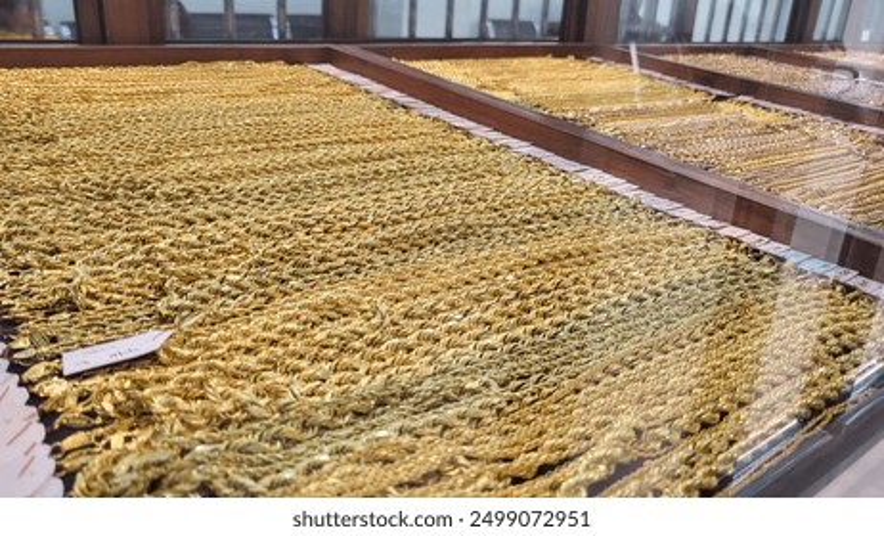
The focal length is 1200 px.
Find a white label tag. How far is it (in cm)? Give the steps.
Position in the image: (113, 351)
Opposite edges: (62, 366), (171, 335)
Span in pixels = √((171 - 62)² + (366 - 335)²) = 113 px
Real span ≈ 3.2 cm
Distance = focal length · real span / span in pixels = 1200 · 3.2 / 113 = 34.0 cm
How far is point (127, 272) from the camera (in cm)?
39.0
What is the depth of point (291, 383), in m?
0.33
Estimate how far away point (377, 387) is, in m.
0.33
